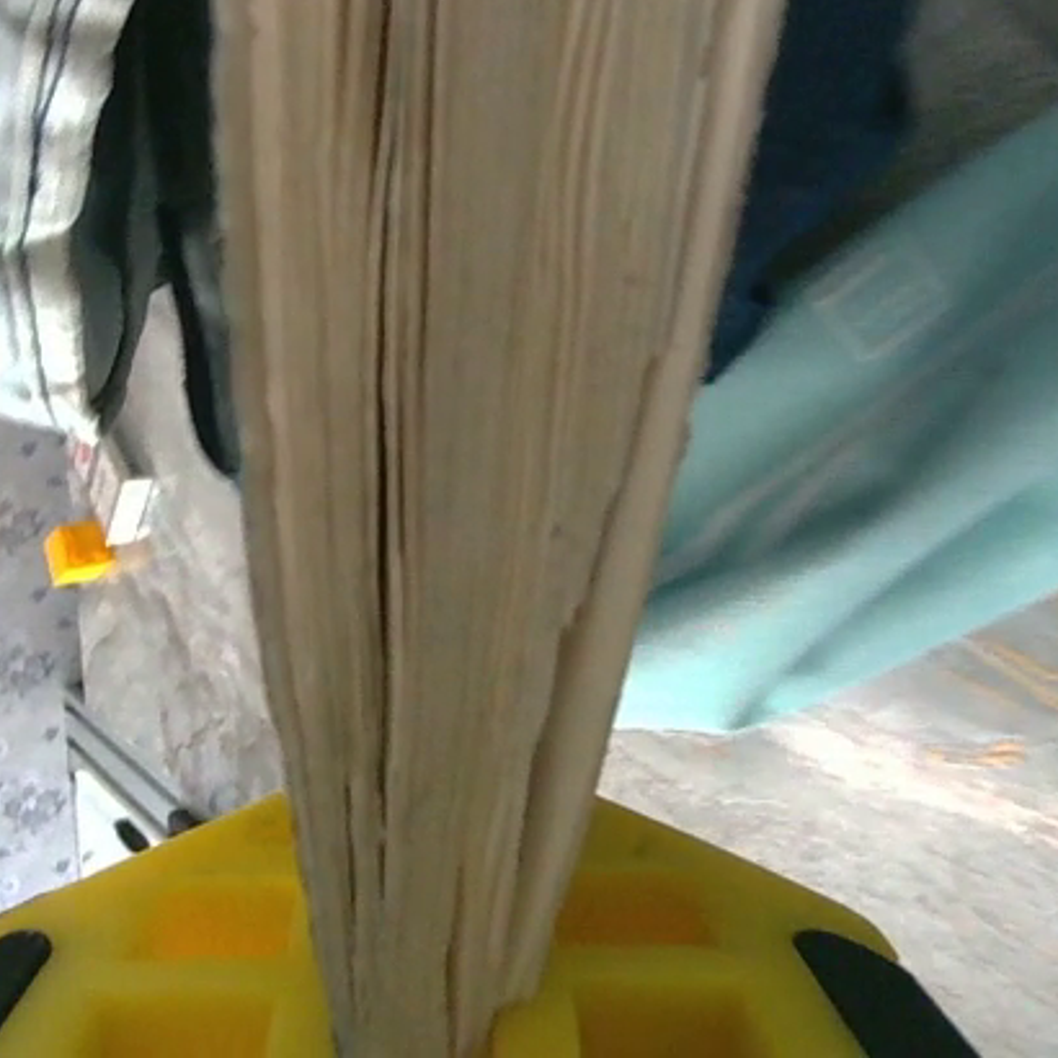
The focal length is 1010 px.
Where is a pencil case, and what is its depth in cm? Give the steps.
Location: (948, 465)
Edges: (857, 241), (1041, 596)
Span in pixels = sqrt((1041 - 857)^2 + (596 - 241)^2) = 400 px
True span ≈ 8.4 cm
Distance from the camera = focal length * true span / span in pixels = 1010 * 8.4 / 400 = 21.2 cm
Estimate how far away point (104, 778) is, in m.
0.759
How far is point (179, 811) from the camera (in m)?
0.648
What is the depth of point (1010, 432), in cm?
19.2
